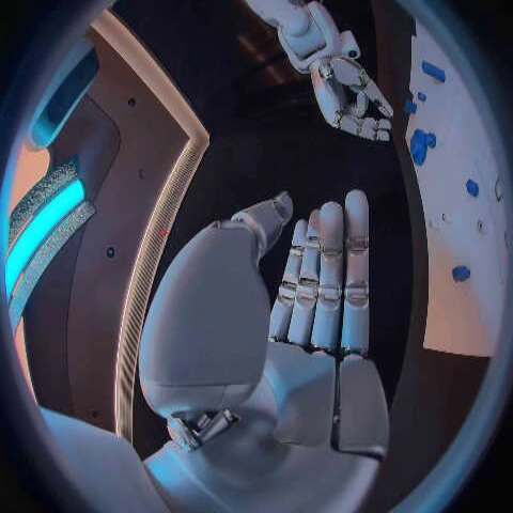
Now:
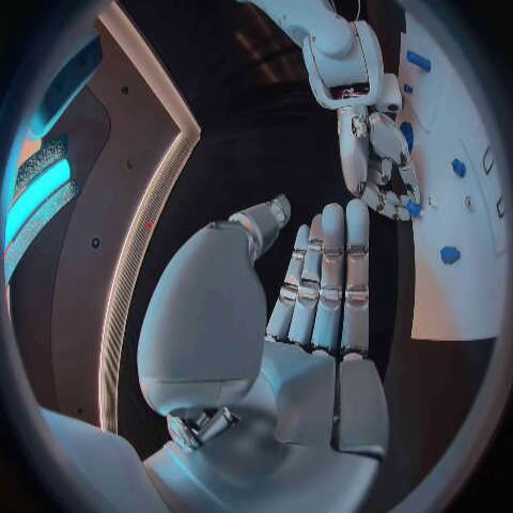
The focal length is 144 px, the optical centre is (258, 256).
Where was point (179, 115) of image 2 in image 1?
[187, 123]
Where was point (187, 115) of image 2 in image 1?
[195, 123]
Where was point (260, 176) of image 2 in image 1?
[271, 181]
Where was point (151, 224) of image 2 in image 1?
[164, 232]
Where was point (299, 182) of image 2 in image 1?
[311, 185]
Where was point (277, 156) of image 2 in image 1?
[287, 159]
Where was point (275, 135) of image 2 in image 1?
[284, 137]
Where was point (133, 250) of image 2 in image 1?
[147, 258]
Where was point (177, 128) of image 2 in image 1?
[186, 136]
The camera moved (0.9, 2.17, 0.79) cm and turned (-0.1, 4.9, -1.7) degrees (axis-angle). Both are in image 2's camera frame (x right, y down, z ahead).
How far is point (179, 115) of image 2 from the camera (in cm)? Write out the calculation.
In image 1: (187, 123)
Lens distortion: too large to triangulate
Estimated depth: about 132.6 cm
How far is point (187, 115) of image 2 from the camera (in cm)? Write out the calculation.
In image 1: (195, 123)
Lens distortion: too large to triangulate
Estimated depth: about 140.8 cm
